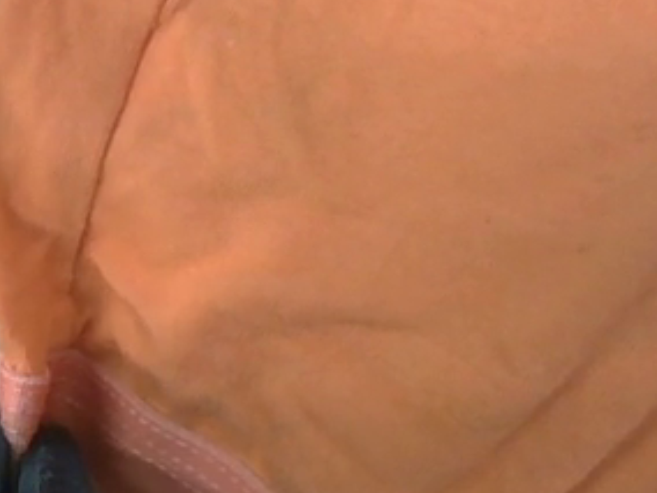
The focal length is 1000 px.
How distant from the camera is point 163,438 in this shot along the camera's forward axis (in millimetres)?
140

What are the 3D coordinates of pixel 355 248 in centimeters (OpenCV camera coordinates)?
(0.3, 0.0, 12.9)

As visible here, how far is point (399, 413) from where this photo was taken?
5.14 inches

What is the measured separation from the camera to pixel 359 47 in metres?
0.126

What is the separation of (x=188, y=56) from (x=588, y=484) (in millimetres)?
72

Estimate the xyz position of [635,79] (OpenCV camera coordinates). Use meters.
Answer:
(0.031, -0.017, 0.118)

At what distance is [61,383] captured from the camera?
139mm

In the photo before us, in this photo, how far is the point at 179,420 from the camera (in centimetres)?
14.0

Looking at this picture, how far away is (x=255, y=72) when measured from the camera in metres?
0.131

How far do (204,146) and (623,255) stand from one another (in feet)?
0.169

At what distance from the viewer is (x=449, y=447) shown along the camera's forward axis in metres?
0.130

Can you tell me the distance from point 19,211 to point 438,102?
5.7cm

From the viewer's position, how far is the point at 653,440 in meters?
0.123

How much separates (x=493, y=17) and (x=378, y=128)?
1.7 cm

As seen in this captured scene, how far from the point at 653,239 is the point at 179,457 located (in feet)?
0.215

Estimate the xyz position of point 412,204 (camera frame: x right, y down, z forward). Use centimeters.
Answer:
(0.9, -0.5, 12.6)

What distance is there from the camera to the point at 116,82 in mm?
136

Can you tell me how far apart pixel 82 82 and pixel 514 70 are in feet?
0.182
